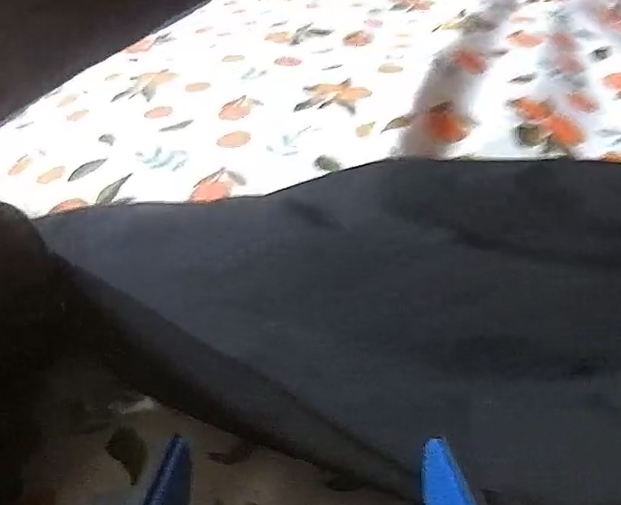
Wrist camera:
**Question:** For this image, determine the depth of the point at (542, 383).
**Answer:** Roughly 14.4 cm.

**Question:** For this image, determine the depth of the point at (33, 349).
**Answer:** Roughly 14.4 cm.

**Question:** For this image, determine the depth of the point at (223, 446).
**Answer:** Roughly 15.9 cm.

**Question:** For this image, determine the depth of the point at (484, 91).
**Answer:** Roughly 30.9 cm.

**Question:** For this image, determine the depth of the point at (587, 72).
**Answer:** Roughly 34.2 cm.

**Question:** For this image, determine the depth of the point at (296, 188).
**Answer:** Roughly 23.4 cm.

